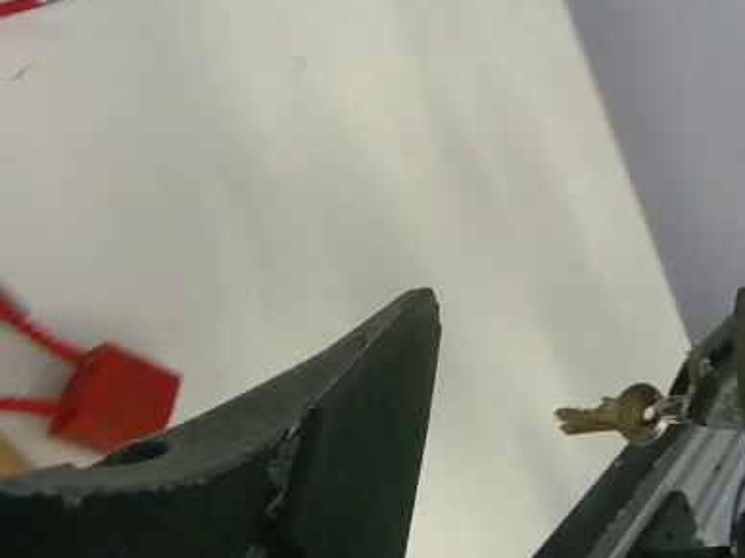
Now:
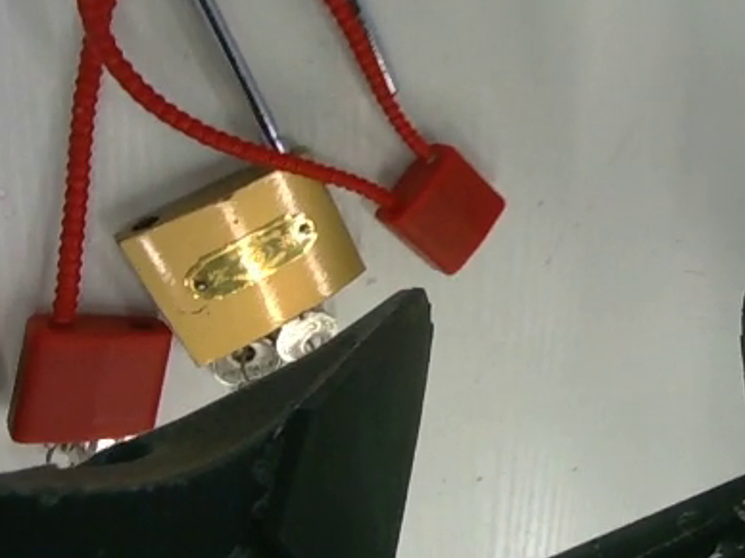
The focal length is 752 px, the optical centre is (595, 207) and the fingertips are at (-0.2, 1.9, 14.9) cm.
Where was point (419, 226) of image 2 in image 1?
[95, 425]
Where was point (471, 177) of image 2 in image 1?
[133, 365]
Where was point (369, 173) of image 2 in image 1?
[28, 393]
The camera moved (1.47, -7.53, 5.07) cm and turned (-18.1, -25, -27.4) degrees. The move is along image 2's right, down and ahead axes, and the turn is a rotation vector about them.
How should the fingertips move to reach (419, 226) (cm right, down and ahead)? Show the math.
In image 1: (95, 425)
Lens distortion: small
With the camera's turn undone = (95, 425) rotated by (18.1, 25, 27.4) degrees = (489, 30)
Shift in y = 30 − 226 = -196 px
Pixels from centre = 30 − 207 = -177 px
Depth = (focal length × move down − pixels from centre × move ahead) ÷ shift = (752 × (-7.53) − (-177) × 5.07) ÷ (-196) = (-5662.56 − (-897.39)) ÷ (-196) = -4765.17 ÷ (-196) = 24.3 cm
Right of the camera = (x − centre x) × depth ÷ focal length = (419 − 595) × 24.3 ÷ 752 = -5.7 cm
Down from the camera = (y − centre y) × depth ÷ focal length = (226 − 207) × 24.3 ÷ 752 = 0.6 cm
From the fingertips = (right, down, depth) − fingertips = (-5.7, 0.6, 24.3) − (-0.2, 1.9, 14.9) = (-5.5, -1.3, 9.4) cm
Between the fingers? no
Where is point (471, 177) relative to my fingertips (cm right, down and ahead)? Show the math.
In image 1: (133, 365)
Lens distortion: small
With the camera's turn undone = (133, 365) rotated by (18.1, 25, 27.4) degrees = (531, -5)
Shift in y = -5 − 177 = -182 px
Pixels from centre = -5 − 207 = -212 px
Depth = (focal length × move down − pixels from centre × move ahead) ÷ shift = (752 × (-7.53) − (-212) × 5.07) ÷ (-182) = (-5662.56 − (-1074.84)) ÷ (-182) = -4587.72 ÷ (-182) = 25.2 cm
Right of the camera = (x − centre x) × depth ÷ focal length = (471 − 595) × 25.2 ÷ 752 = -4.2 cm
Down from the camera = (y − centre y) × depth ÷ focal length = (177 − 207) × 25.2 ÷ 752 = -1.0 cm
From the fingertips = (right, down, depth) − fingertips = (-4.2, -1.0, 25.2) − (-0.2, 1.9, 14.9) = (-4.0, -2.9, 10.3) cm
Between the fingers? no
